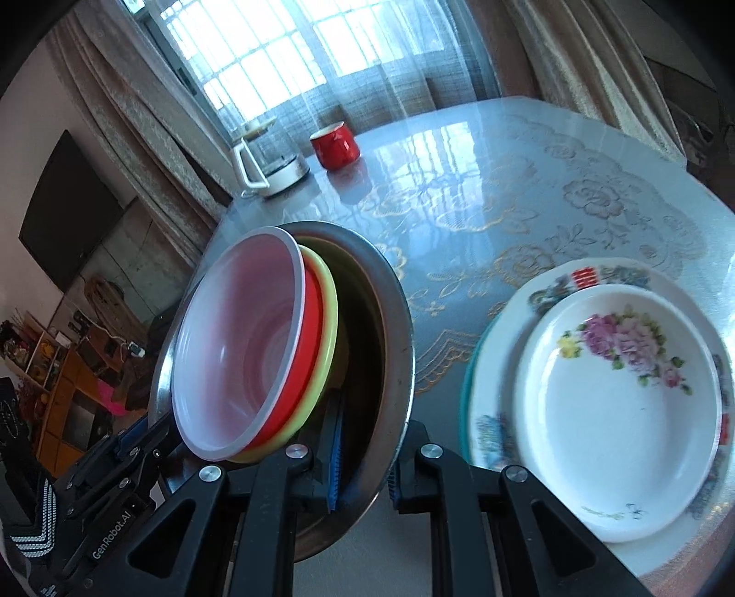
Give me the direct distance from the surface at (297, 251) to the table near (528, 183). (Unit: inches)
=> 13.1 in
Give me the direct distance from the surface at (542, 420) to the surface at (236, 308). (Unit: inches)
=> 7.6 in
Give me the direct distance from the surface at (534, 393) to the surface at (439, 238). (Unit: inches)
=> 7.9 in
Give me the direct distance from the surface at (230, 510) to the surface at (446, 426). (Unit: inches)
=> 5.6 in
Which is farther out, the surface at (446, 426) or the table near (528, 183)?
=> the table near (528, 183)
